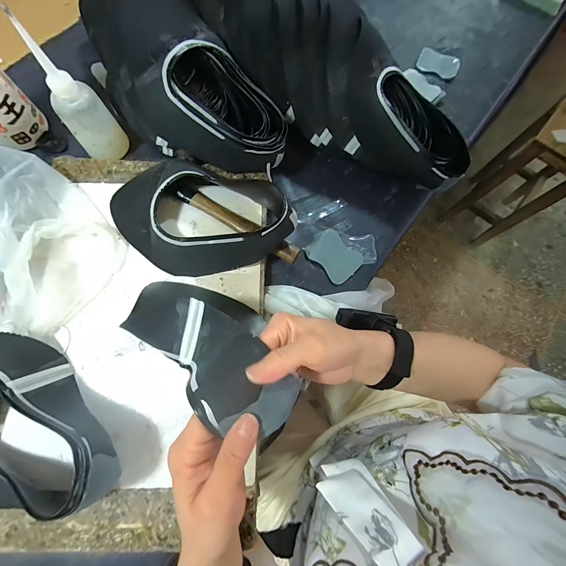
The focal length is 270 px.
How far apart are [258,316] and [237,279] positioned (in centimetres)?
6.0

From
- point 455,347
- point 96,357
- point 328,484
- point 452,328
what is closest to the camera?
point 328,484

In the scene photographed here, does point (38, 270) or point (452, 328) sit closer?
point (38, 270)

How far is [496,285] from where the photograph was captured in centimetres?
117.2

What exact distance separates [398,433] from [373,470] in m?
0.045

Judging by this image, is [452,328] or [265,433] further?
[452,328]

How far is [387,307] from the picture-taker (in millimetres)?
1090

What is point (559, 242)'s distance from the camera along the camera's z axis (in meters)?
1.225

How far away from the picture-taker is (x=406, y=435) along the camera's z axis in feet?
0.839

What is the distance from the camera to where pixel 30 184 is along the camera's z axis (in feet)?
1.199

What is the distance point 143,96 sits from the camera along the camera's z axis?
14.23 inches

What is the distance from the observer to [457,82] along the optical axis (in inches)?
18.86

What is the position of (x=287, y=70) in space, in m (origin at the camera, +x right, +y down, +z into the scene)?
(0.007, -0.291, 0.369)

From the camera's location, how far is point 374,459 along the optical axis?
0.265m

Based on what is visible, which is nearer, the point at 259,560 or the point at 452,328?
the point at 259,560

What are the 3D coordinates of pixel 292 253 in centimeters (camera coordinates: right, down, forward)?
(1.4, -4.2, 37.7)

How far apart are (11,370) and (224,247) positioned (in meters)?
0.258

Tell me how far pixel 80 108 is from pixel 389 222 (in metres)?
0.457

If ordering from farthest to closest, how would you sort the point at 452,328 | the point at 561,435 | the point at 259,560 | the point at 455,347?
1. the point at 452,328
2. the point at 259,560
3. the point at 455,347
4. the point at 561,435

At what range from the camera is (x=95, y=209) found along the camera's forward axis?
1.296 ft

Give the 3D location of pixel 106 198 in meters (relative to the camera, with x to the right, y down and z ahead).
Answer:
(-0.260, -0.125, 0.399)

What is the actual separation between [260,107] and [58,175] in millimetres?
304

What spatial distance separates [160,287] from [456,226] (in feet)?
4.205
